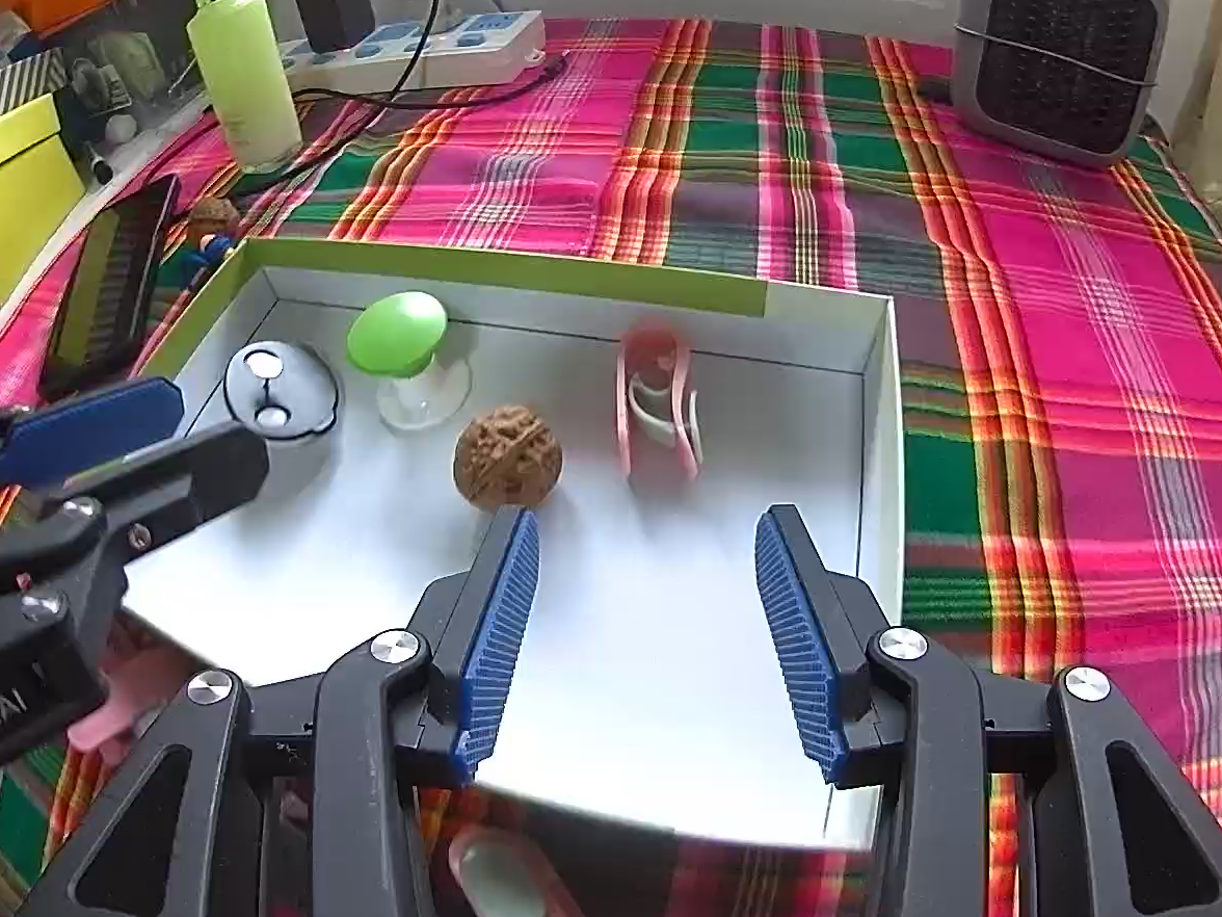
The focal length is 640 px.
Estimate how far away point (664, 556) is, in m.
0.17
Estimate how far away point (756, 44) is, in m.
0.39
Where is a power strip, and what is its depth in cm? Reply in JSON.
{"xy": [492, 47], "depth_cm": 35.3}
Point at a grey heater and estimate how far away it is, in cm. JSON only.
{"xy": [1063, 15], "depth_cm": 23.5}
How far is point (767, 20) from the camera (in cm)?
48.5
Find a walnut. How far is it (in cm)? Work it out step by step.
Location: (509, 461)
Edges: (454, 461), (562, 452)
Apparent size = √((562 − 454)² + (461 − 452)²) = 108 px
True size ≈ 2.9 cm
Depth = focal length × true size / apparent size = 640 × 2.9 / 108 = 17.2 cm
